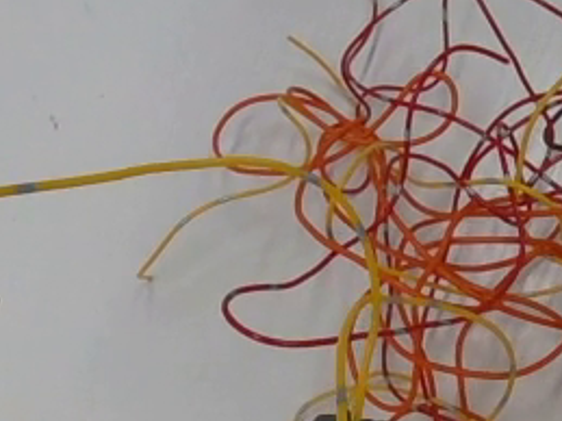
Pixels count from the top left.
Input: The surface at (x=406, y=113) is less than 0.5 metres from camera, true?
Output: Yes
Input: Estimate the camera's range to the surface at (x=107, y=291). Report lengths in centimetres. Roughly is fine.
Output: ~29 centimetres
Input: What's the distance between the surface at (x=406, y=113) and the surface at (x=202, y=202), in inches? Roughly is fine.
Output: ~3 inches
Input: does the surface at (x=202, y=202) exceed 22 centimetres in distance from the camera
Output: Yes
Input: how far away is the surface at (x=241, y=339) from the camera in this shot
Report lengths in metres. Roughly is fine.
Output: ~0.27 metres
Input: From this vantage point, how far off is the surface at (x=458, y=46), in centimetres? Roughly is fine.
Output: ~29 centimetres
